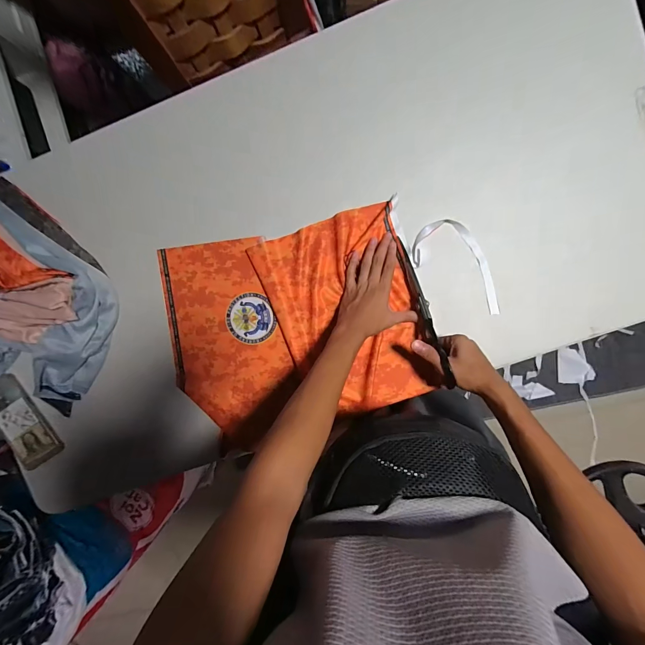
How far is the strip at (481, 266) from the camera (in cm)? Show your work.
Edges: (411, 249), (498, 304)
Actual span ≈ 16.6 cm
Span in the image = √((498 − 411)² + (304 − 249)²) = 103 px
Focal length ≈ 330 px
Distance from the camera = focal length × actual span / span in the image = 330 × 16.6 / 103 = 53.2 cm
